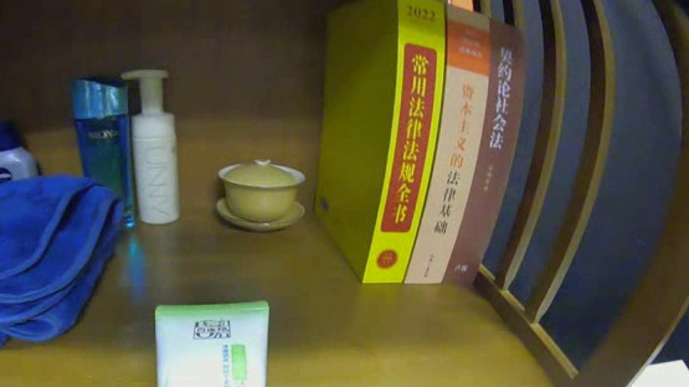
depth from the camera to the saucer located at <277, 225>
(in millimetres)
~430 mm
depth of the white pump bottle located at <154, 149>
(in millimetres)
~394 mm
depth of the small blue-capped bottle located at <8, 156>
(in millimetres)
~348 mm
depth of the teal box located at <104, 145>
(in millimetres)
~355 mm
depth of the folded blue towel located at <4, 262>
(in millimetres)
~205 mm
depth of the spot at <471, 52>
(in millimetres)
~313 mm
